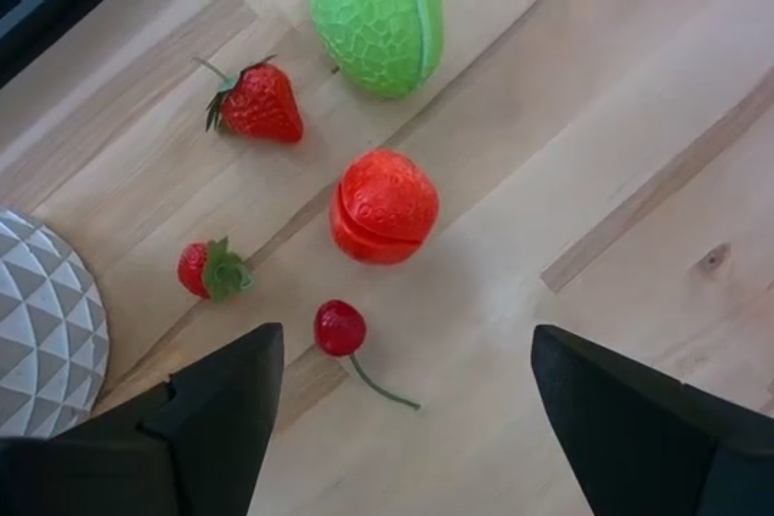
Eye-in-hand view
[INFO] lateral and vertical gripper move to the red ball at (386, 208) (centimeters): left 0.4 / up 1.5
[INFO] sideways alignment to the cherry at (340, 328) (centimeters): left 2.2
[INFO] the cherry at (340, 328) z-depth (centimeters): 19.5
